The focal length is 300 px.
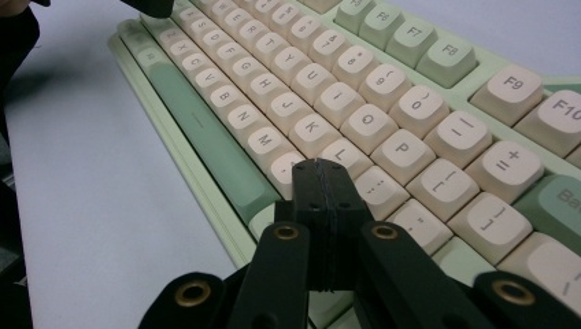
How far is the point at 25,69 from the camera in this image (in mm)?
262

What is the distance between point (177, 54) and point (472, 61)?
15.5 centimetres

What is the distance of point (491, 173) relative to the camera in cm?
10.0

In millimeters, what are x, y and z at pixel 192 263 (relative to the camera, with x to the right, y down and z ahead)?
(-46, 47, 139)

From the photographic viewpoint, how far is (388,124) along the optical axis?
0.120m

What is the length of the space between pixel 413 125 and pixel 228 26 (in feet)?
0.424

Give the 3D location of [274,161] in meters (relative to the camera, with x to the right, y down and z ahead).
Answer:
(-0.006, -0.001, 0.124)

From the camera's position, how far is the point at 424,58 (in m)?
0.130

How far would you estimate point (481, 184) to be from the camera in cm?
10.3

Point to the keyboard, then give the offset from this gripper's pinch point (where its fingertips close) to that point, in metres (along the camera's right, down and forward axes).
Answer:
(411, 103), offset (0.040, -0.031, 0.007)

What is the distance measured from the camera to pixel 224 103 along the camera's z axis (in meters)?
0.148

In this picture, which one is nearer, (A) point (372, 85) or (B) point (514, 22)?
(A) point (372, 85)

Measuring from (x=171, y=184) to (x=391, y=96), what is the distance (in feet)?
0.399

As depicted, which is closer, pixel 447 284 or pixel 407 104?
pixel 447 284

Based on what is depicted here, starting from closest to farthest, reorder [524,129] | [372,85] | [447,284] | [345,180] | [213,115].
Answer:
[447,284], [345,180], [524,129], [372,85], [213,115]

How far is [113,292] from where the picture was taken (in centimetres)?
13.9

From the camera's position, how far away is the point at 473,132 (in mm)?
107

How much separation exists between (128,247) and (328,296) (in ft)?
0.381
